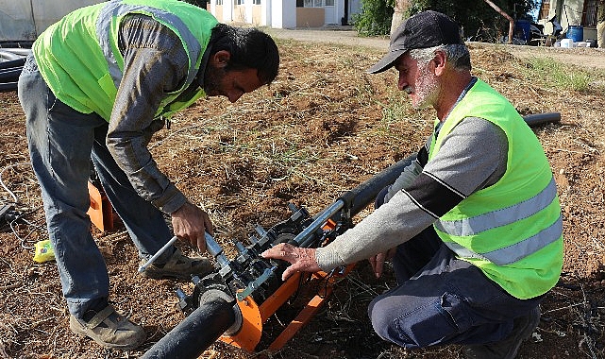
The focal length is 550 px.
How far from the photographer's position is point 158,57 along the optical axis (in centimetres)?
226

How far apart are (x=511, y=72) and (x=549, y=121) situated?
8.29 ft

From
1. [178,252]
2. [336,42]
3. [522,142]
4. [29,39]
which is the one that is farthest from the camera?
[336,42]

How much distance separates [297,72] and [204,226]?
242 inches

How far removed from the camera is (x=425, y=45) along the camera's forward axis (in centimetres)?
224

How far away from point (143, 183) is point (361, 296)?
58.4 inches

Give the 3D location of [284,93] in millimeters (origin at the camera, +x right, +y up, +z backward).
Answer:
(-230, 1109, -7012)

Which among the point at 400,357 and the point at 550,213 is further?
the point at 400,357

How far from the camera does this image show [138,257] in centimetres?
360

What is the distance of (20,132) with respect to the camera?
5852 mm

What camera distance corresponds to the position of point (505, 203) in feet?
7.29

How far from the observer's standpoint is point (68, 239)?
2754 millimetres

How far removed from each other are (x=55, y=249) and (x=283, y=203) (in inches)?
73.2

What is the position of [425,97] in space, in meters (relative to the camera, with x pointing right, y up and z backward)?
(0.52, 0.35, -2.33)

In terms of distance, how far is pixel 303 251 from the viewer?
243 centimetres

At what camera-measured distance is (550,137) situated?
5.54 metres

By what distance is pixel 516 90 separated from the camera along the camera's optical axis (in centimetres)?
713

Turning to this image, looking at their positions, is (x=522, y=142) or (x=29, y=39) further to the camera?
(x=29, y=39)

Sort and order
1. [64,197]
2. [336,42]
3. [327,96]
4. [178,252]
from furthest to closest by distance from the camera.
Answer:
[336,42], [327,96], [178,252], [64,197]

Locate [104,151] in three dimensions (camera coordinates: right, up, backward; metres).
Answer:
(-1.12, 0.16, -3.08)

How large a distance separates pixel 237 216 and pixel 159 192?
5.22ft

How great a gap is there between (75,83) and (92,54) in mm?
161

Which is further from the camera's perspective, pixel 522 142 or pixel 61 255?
pixel 61 255
